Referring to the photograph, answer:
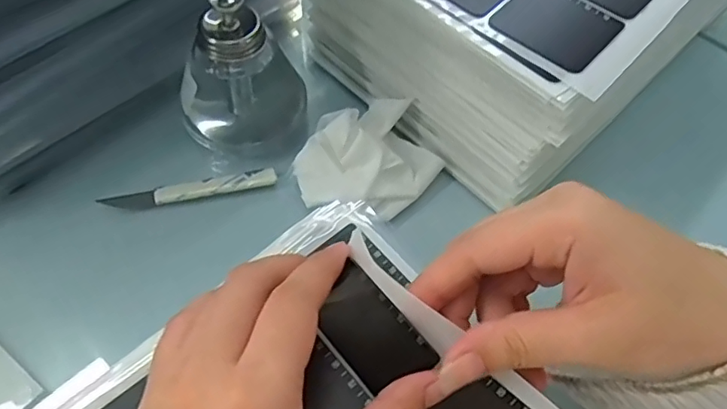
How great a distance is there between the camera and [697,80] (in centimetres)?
48.8

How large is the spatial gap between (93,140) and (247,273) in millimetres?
233

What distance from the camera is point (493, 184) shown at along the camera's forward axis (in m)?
0.356

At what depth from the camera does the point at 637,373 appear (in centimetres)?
20.4

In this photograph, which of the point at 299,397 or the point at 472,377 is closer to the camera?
the point at 299,397

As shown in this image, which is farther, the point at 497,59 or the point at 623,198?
the point at 623,198

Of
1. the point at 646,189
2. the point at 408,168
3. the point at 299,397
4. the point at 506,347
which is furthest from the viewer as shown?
the point at 646,189

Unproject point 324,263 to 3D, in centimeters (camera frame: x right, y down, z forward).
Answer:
(-1.5, 2.3, 22.5)

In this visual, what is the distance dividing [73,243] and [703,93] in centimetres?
50.8

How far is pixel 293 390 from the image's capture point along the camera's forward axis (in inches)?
7.22

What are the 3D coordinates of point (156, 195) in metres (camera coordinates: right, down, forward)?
(-0.129, -0.005, 0.356)

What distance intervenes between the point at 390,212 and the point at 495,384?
15.2cm

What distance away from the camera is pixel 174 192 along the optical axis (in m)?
0.359

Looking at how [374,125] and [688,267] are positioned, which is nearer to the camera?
[688,267]

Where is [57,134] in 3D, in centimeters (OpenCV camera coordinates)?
(-19.6, -4.5, 36.6)

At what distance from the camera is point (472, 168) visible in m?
0.364

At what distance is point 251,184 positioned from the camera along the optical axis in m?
0.366

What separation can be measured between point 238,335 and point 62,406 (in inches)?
4.79

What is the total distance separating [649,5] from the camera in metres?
0.310

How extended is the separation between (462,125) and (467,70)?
41mm

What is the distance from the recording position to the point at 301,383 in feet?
0.614

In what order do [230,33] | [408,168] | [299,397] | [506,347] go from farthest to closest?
[408,168]
[230,33]
[506,347]
[299,397]

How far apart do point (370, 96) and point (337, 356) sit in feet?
0.675
